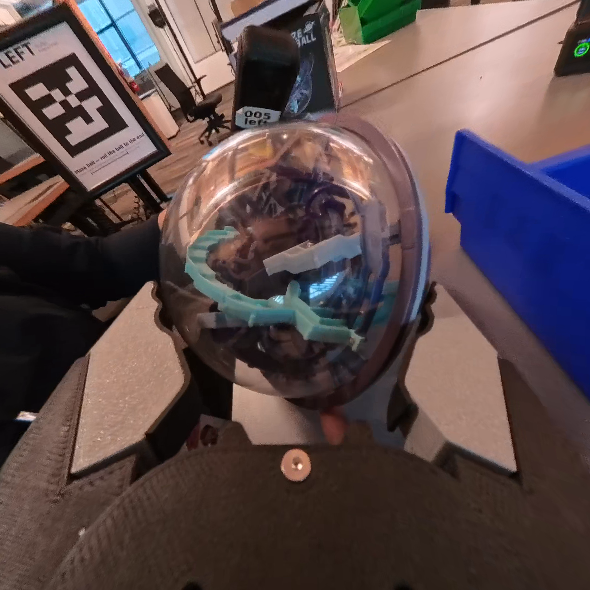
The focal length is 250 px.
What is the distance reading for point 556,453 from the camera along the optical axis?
0.06m

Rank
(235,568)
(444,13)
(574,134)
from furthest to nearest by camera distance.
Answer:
(444,13) → (574,134) → (235,568)

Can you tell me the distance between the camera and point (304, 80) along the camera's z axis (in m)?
0.48

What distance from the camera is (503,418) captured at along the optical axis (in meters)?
0.06

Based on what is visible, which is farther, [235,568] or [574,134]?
[574,134]

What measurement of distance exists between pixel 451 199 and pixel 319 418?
8.11 inches

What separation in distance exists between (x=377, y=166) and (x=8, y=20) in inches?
291.98

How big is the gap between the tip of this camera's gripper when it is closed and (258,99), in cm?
16.1

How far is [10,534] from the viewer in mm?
44

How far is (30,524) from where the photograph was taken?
0.147ft

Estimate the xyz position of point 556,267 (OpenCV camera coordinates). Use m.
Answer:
(0.129, -0.013, 0.122)

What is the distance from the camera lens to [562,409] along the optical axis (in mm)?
138

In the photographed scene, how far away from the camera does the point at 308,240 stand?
10.2cm

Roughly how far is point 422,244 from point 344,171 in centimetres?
4.4

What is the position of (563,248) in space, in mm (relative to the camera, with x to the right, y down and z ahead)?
(123, -21, 113)

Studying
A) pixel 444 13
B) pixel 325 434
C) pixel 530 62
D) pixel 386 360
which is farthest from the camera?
pixel 444 13

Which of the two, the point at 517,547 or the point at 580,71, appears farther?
the point at 580,71

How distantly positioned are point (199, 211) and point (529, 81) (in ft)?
1.77

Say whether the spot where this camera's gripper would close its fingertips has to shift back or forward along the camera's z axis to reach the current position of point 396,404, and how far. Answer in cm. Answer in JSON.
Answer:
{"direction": "back", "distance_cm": 8.0}

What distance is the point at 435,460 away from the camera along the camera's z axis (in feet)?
0.20

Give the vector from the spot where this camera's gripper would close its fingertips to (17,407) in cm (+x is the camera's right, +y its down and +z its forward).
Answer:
(-26.0, 12.0, 8.0)

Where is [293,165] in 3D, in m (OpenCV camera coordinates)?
(-0.001, -0.057, 0.109)

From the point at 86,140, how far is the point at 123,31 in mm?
7192

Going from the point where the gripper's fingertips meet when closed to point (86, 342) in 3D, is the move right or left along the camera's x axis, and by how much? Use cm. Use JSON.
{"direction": "left", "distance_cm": 25.9}

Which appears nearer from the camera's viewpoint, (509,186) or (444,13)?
(509,186)

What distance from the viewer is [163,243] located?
0.12 metres

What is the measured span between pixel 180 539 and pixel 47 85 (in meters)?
0.88
